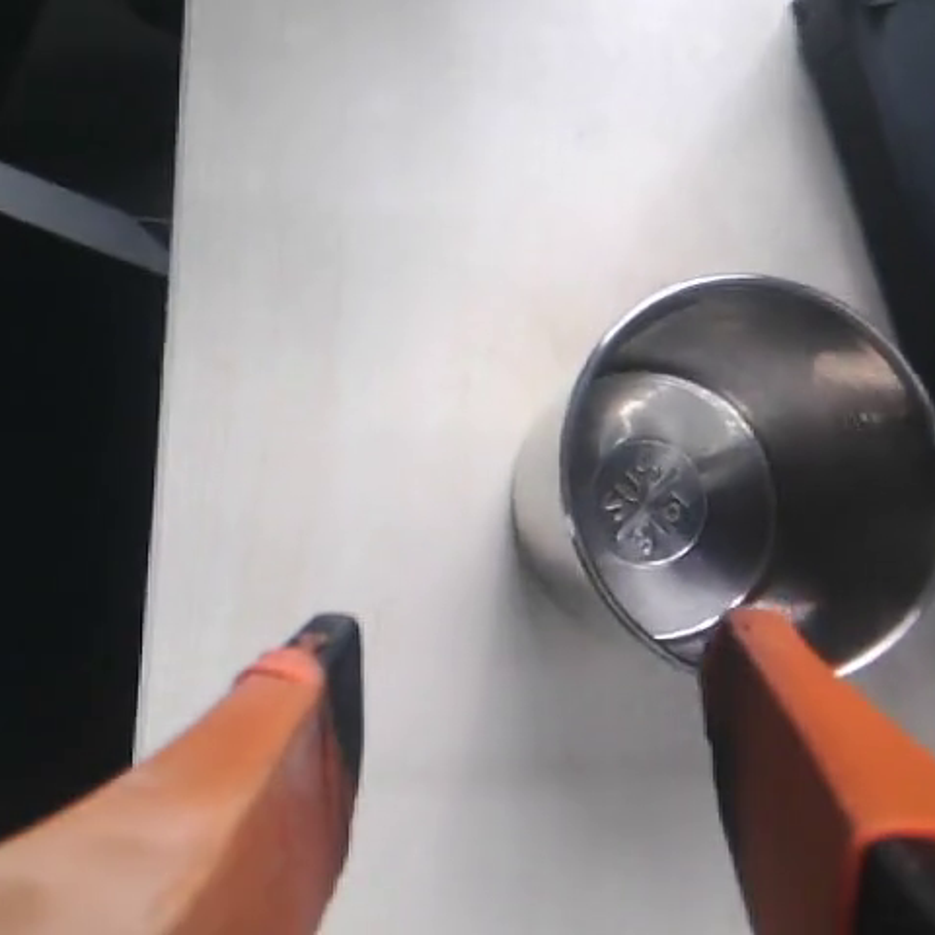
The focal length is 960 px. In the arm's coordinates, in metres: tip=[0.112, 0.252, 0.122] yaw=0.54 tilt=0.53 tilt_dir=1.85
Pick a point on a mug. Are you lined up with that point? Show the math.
Mug: pixel (750, 470)
Going straight down, the gripper lands at: (459, 626)
Offset right in the image ~ 0.076 m
Offset up in the image ~ 0.043 m
Image right, in the arm's axes = (cos(yaw), sin(yaw)) = (cos(0.54), sin(0.54)) = (0.858, 0.514)
Image up, in the arm's axes = (-sin(yaw), cos(yaw)) = (-0.514, 0.858)
Move = offset right * image right + offset up * image up = 0.076 * (0.858, 0.514) + 0.043 * (-0.514, 0.858) = (0.043, 0.076) m
Target = tip + move = (0.112, 0.252) + (0.043, 0.076) = (0.155, 0.328) m
Distance to move = sqrt(0.043**2 + 0.076**2) = 0.087 m
Lined up (within 0.02 m)? 0.087 >= 0.02, so no
